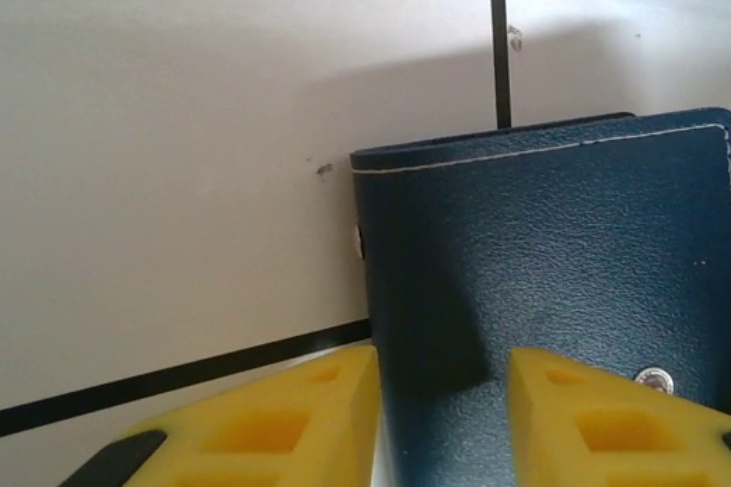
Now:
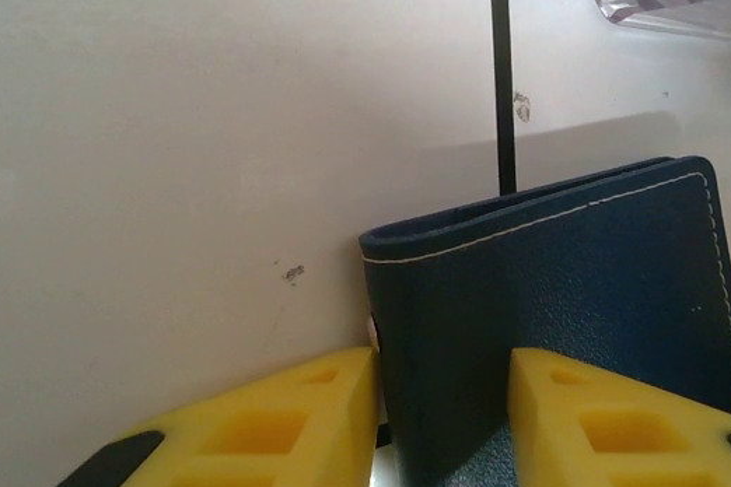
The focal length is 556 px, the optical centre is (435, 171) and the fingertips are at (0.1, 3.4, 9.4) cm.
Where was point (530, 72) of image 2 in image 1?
[521, 8]
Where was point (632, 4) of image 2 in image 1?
out of view
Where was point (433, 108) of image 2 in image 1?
[439, 32]
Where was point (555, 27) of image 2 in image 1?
out of view
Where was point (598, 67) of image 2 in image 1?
[579, 9]
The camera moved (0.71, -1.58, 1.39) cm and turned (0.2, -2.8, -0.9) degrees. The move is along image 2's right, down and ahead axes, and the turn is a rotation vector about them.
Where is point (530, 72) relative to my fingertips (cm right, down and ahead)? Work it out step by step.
Same point in image 1: (521, 8)
Lens distortion: small
With the camera's turn undone = (521, 8) rotated by (-0.2, 2.8, 0.9) degrees = (552, 10)
Parallax in y = 10 − 72 = -62 px
Pixels from centre = 10 − 171 = -161 px
Depth = (focal length × move down − pixels from centre × move ahead) ÷ parallax = (556 × (-1.58) − (-161) × 1.39) ÷ (-62) = (-878.48 − (-223.79)) ÷ (-62) = -654.69 ÷ (-62) = 10.6 cm
Right of the camera = (x − centre x) × depth ÷ focal length = (530 − 435) × 10.6 ÷ 556 = 1.8 cm
Down from the camera = (y − centre y) × depth ÷ focal length = (72 − 171) × 10.6 ÷ 556 = -1.9 cm
Offset = (right, down, depth) − fingertips = (1.8, -1.9, 10.6) − (0.1, 3.4, 9.4) = (1.7, -5.3, 1.2) cm
Between the fingers? no
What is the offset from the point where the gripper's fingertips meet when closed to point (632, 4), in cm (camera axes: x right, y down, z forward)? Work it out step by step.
Same point in image 1: out of view, so can't triangulate
Estimated depth ≈ 11.2 cm
Right of the camera = (x − centre x) × depth ÷ focal length = (632 − 435) × 11.2 ÷ 556 = 4.0 cm
Down from the camera = (y − centre y) × depth ÷ focal length = (4 − 171) × 11.2 ÷ 556 = -3.4 cm
Offset = (right, down, depth) − fingertips = (4.0, -3.4, 11.2) − (0.1, 3.4, 9.4) = (3.9, -6.8, 1.8) cm
Between the fingers? no
